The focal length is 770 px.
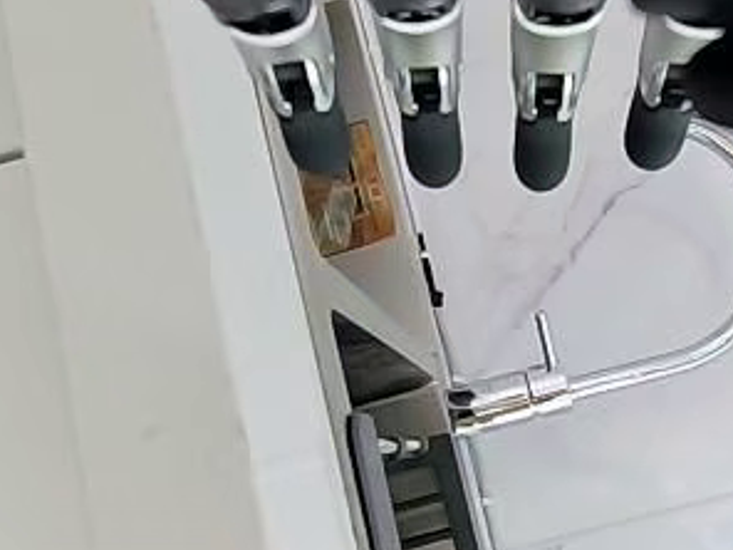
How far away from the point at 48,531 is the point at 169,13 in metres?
0.16

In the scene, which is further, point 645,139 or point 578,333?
point 578,333

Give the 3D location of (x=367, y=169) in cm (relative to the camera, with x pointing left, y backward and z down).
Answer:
(-0.3, -71.7, -9.3)

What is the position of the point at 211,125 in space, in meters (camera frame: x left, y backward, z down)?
(0.045, -0.258, -0.045)

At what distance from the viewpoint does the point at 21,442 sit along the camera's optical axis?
0.26 m

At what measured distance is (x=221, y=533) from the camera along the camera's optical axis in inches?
8.15

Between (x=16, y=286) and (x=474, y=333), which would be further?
(x=474, y=333)

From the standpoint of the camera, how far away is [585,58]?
5.56 inches

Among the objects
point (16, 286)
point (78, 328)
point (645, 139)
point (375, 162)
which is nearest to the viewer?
point (645, 139)

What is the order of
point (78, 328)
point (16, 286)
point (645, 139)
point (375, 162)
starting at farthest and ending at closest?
1. point (375, 162)
2. point (16, 286)
3. point (78, 328)
4. point (645, 139)

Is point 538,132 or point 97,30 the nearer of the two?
point 538,132

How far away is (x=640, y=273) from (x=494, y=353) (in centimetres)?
17.0

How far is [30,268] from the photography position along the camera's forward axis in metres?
0.27

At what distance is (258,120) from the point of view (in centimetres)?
30.8

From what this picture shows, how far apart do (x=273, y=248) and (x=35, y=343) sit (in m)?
0.08

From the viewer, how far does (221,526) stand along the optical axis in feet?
0.68

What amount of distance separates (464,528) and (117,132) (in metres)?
0.42

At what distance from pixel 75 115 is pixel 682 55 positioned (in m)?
0.17

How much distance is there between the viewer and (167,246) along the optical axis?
22.8 centimetres

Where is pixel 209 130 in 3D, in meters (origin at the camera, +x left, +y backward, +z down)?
(0.045, -0.255, -0.043)

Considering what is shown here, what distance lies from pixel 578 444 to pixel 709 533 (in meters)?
0.15

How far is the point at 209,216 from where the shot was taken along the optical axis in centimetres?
23.4

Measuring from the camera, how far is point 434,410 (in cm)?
59.8
